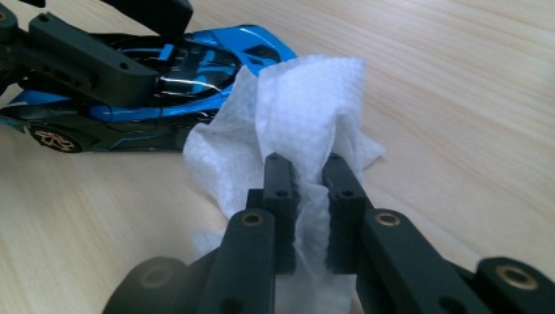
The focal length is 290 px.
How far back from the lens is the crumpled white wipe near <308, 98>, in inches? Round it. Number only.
3
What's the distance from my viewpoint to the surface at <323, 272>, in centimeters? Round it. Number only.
8
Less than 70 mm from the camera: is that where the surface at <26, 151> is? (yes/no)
no
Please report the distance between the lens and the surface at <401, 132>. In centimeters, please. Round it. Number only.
13
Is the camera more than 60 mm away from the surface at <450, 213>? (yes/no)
yes
